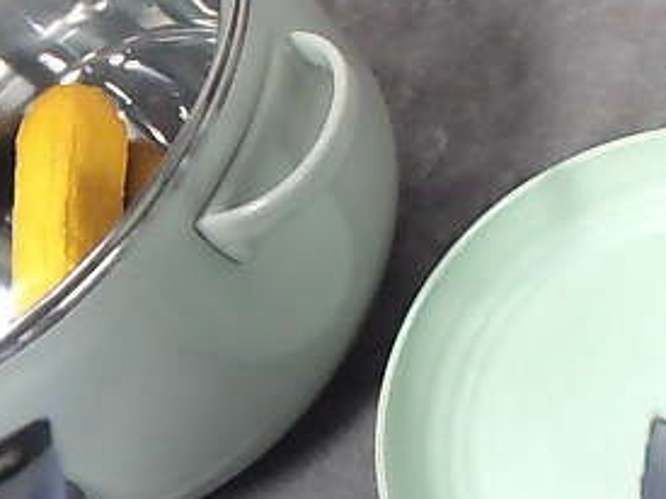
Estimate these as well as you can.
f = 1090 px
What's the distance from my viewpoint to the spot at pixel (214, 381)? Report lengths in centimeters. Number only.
36.0
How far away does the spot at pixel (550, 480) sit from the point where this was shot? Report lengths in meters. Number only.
0.360
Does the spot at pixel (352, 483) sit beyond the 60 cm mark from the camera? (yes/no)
no
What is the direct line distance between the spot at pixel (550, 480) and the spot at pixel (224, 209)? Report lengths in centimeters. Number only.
14.1
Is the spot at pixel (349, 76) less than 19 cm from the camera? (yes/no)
no
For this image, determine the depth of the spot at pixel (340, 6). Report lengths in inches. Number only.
20.8
